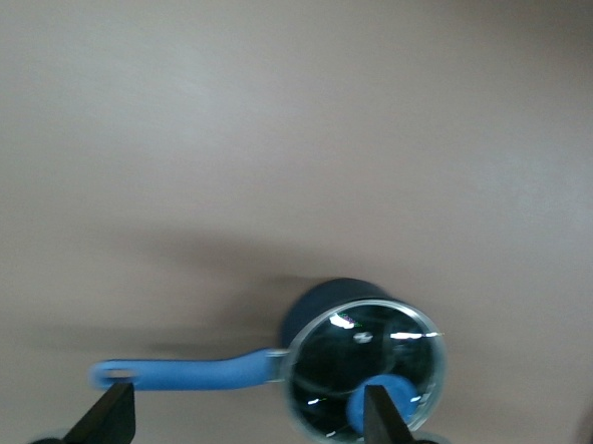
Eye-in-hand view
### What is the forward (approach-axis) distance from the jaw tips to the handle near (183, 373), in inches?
7.3 inches.

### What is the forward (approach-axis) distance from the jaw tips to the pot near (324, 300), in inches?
9.7 inches.

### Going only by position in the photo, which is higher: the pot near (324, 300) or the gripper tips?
The pot near (324, 300).

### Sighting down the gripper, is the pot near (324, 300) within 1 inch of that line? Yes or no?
No.

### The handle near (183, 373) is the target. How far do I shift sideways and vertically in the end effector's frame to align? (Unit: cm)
7.4 centimeters left, then 7.2 centimeters down.

